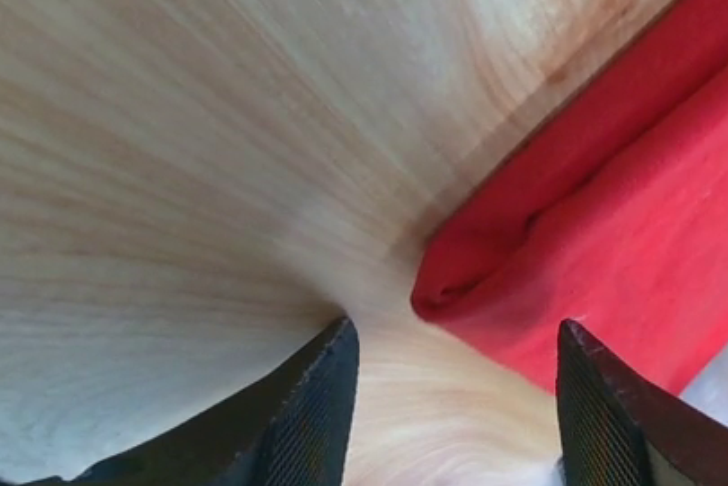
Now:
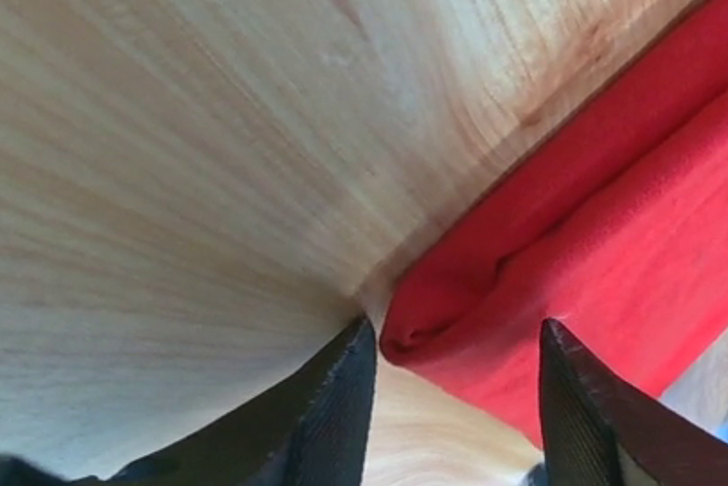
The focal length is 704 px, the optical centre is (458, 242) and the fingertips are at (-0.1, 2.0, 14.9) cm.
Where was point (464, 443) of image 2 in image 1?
[501, 412]
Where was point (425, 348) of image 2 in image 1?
[456, 305]
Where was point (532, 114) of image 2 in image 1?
[559, 69]
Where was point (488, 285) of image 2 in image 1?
[517, 242]
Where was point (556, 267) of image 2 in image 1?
[585, 224]
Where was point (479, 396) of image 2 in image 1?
[512, 358]
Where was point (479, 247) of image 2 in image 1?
[507, 204]
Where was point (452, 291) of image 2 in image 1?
[481, 248]
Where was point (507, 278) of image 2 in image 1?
[536, 235]
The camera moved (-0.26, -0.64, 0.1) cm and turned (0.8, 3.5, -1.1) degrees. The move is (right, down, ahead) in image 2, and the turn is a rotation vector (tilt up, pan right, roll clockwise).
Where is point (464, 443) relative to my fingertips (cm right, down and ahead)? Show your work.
Match in image 1: (501, 412)
Lens distortion: small
With the camera's turn undone = (501, 412) rotated by (-0.8, -3.5, 1.1) degrees = (455, 423)
Disparity in y = 423 − 443 = -20 px
Pixels from centre = 423 − 242 = 181 px
Depth = (focal length × move down − pixels from centre × move ahead) / disparity = (704 × (-0.64) − 181 × 0.1) / (-20) = (-450.56 − 18.1) / (-20) = -468.66 / (-20) = 23.4 cm
Right of the camera = (x − centre x) × depth / focal length = (464 − 458) × 23.4 / 704 = 0.2 cm
Down from the camera = (y − centre y) × depth / focal length = (443 − 242) × 23.4 / 704 = 6.7 cm
From the fingertips = (right, down, depth) − fingertips = (0.2, 6.7, 23.4) − (-0.1, 2.0, 14.9) = (0.3, 4.7, 8.5) cm
Would closing now pinch that exact spot? no
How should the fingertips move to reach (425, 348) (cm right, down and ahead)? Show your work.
Match in image 1: (456, 305)
Lens distortion: small
With the camera's turn undone = (456, 305) rotated by (-0.8, -3.5, 1.1) degrees = (412, 315)
Disparity in y = 315 − 348 = -33 px
Pixels from centre = 315 − 242 = 73 px
Depth = (focal length × move down − pixels from centre × move ahead) / disparity = (704 × (-0.64) − 73 × 0.1) / (-33) = (-450.56 − 7.3) / (-33) = -457.86 / (-33) = 13.9 cm
Right of the camera = (x − centre x) × depth / focal length = (425 − 458) × 13.9 / 704 = -0.7 cm
Down from the camera = (y − centre y) × depth / focal length = (348 − 242) × 13.9 / 704 = 2.1 cm
From the fingertips = (right, down, depth) − fingertips = (-0.7, 2.1, 13.9) − (-0.1, 2.0, 14.9) = (-0.6, 0.1, -1.0) cm
Would closing now pinch that exact spot? yes
